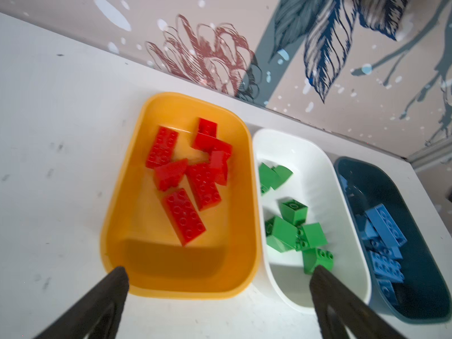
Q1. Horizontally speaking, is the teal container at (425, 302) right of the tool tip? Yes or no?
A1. Yes

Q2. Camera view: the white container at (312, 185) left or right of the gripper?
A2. Right

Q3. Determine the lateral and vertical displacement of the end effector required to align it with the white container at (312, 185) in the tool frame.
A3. 185 millimetres right, then 108 millimetres down

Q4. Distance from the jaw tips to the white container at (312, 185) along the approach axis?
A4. 247 millimetres

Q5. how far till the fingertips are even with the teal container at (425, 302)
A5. 114 millimetres

